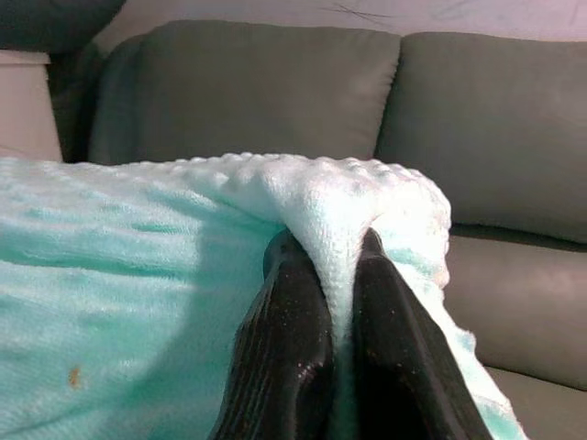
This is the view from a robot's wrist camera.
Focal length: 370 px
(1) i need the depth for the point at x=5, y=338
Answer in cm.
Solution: 8.6 centimetres
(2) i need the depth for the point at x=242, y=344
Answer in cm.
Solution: 6.0 centimetres
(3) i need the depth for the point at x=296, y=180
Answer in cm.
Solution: 10.0 centimetres
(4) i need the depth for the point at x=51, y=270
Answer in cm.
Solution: 10.4 centimetres
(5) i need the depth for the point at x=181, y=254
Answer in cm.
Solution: 11.1 centimetres
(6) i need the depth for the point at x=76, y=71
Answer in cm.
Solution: 92.8 centimetres
